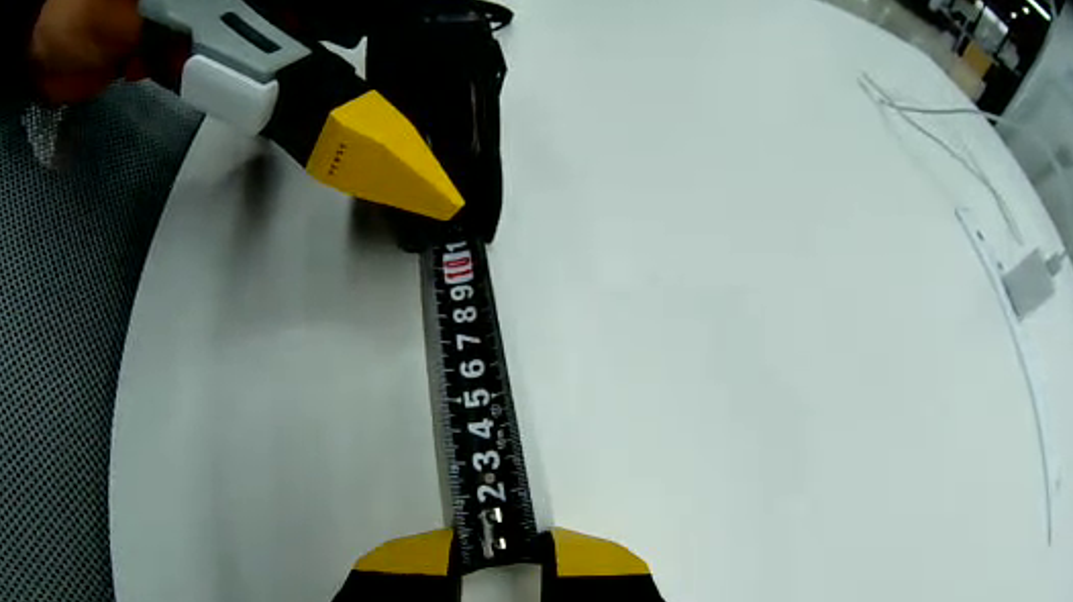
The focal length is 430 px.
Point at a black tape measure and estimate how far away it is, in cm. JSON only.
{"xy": [494, 529], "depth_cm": 10.5}
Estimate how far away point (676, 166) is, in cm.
19.3
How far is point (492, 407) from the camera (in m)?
0.119
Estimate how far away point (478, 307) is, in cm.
14.6
